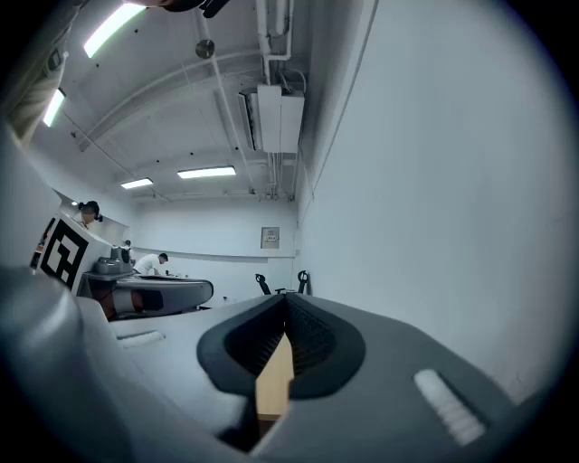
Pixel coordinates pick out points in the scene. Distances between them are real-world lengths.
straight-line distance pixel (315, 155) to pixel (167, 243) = 4.13 meters.
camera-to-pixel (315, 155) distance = 1.66 meters.
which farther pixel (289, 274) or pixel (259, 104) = Pixel (289, 274).
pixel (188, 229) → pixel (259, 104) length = 3.37 meters.
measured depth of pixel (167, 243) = 3.04 meters.
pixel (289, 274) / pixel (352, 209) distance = 2.57 meters.
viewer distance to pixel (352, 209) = 0.74 meters.
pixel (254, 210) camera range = 3.40 meters.
